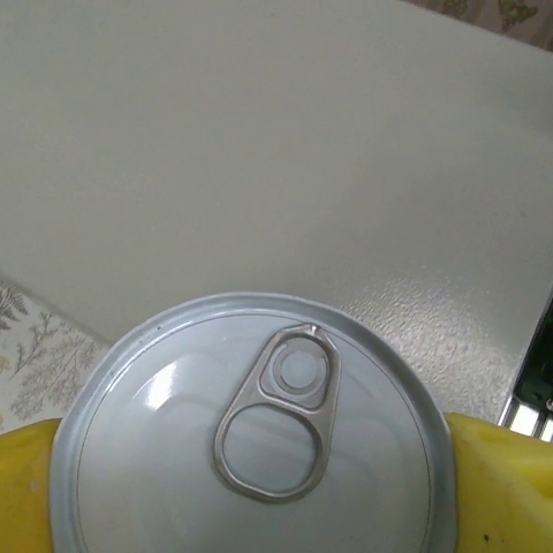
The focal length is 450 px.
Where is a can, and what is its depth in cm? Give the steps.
Position in the image: (249, 423)
Edge pixels: (62, 422), (444, 422)
Size in the image = 444 - 62 = 382 px
True size ≈ 6.9 cm
Distance from the camera = focal length × true size / size in the image = 450 × 6.9 / 382 = 8.1 cm
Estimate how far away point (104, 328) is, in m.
0.165
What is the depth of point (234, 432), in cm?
8.2
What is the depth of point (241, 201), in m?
0.182
